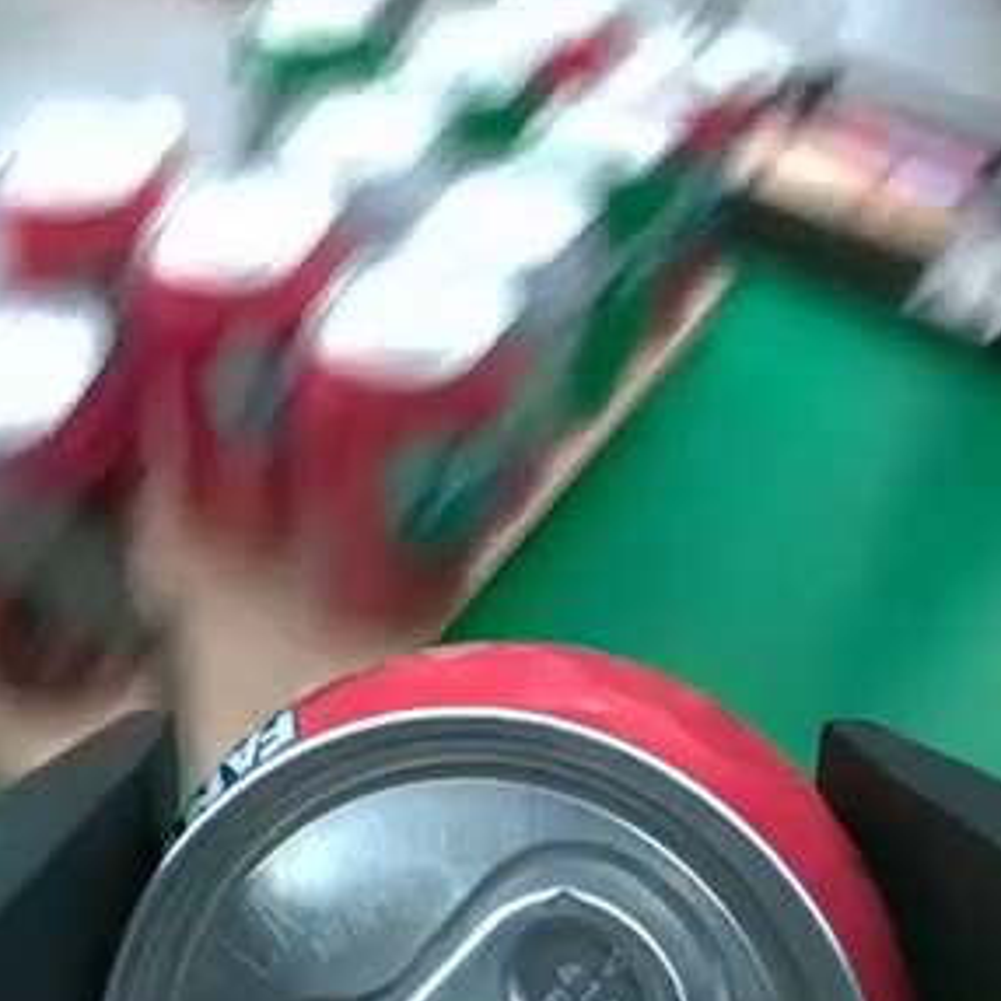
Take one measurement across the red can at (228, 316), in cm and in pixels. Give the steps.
Actual size ≈ 11.9 cm
Endpoints: (186, 505), (261, 174)
Size in pixels = sqrt((261 - 186)^2 + (505 - 174)^2) = 339 px
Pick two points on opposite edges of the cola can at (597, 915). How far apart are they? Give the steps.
Actual size ≈ 5.5 cm
Endpoints: (134, 915), (883, 915)
Size in pixels = 883 - 134 = 749 px
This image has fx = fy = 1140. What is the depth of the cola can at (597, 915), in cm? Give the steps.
Distance = focal length * actual size / size in pixels = 1140 * 5.5 / 749 = 8.4 cm
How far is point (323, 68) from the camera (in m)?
0.443
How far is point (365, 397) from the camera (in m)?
0.319
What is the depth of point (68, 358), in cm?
30.0
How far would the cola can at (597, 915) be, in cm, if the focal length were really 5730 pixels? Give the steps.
Distance = focal length * actual size / size in pixels = 5730 * 5.5 / 749 = 42.1 cm
